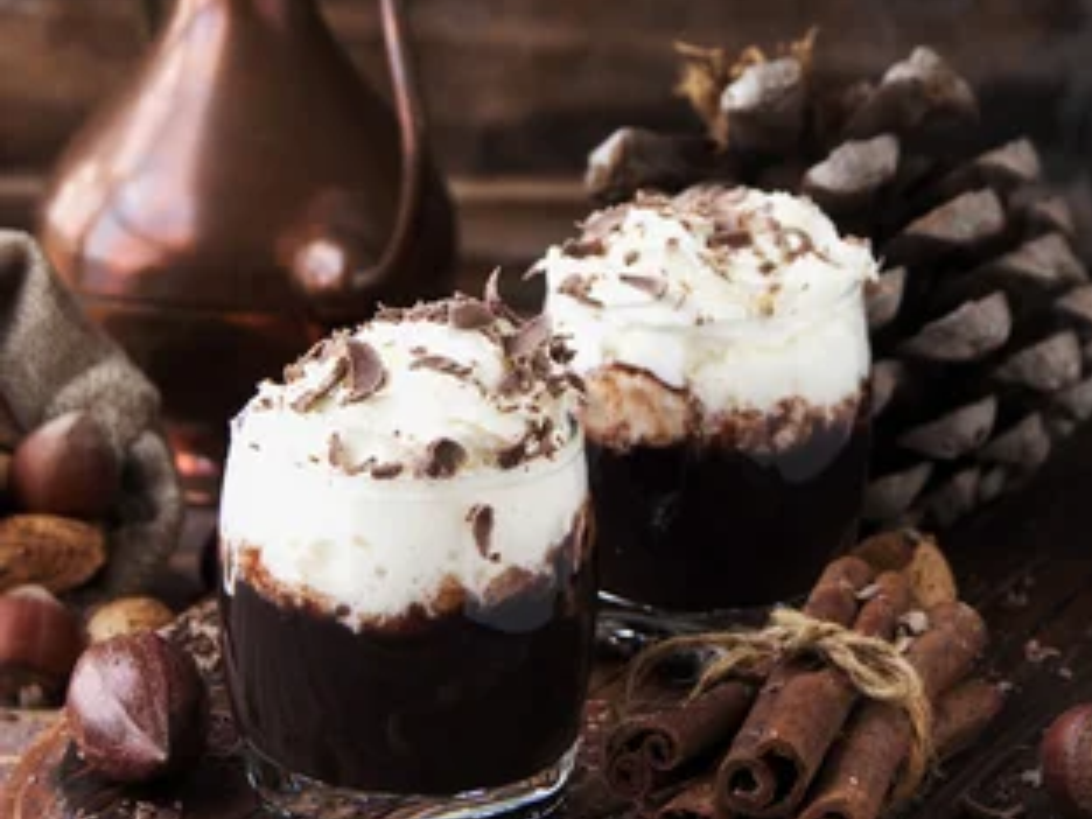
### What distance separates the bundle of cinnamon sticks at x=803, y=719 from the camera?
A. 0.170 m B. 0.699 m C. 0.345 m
B.

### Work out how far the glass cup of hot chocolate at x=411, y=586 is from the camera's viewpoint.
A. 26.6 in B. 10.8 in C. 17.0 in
A.

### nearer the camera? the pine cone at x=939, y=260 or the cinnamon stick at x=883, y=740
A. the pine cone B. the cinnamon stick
B.

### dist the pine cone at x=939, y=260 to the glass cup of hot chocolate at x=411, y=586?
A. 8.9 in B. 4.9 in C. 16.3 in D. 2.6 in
A.

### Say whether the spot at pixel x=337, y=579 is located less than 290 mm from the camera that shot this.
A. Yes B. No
B.

